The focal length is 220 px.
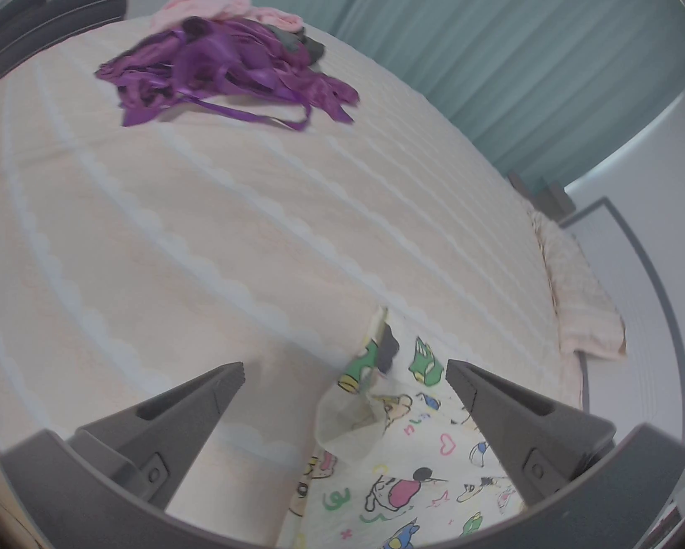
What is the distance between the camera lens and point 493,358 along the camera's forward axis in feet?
0.83

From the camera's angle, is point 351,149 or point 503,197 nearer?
point 351,149

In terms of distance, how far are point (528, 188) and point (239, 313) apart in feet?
6.01

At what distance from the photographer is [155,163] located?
138mm

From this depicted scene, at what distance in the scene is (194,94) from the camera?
0.17 metres

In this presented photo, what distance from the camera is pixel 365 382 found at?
0.503 feet

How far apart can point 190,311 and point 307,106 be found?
0.32 m

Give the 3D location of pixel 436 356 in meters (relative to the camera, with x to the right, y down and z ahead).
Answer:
(0.093, 0.082, 0.199)

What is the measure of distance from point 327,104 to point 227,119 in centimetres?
17.0

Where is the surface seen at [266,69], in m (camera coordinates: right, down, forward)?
(-0.105, -0.277, 0.210)

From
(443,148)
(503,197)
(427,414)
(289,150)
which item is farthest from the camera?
(503,197)

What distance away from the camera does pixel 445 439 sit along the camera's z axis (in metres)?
0.15

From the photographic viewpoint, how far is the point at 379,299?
197 millimetres

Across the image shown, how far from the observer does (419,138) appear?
447 millimetres

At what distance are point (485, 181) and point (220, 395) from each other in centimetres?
83.7

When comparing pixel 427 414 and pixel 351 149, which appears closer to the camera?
pixel 427 414

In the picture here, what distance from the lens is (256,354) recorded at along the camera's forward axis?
132mm

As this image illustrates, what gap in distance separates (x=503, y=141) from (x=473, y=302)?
4.533 feet

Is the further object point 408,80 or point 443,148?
point 408,80

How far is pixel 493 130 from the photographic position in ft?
3.18

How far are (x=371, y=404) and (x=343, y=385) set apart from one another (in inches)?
0.98

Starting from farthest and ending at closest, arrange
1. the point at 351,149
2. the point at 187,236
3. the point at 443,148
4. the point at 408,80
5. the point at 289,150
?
the point at 408,80 > the point at 443,148 > the point at 351,149 > the point at 289,150 > the point at 187,236

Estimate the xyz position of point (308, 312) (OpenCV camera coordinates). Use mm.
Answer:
(-26, 28, 161)
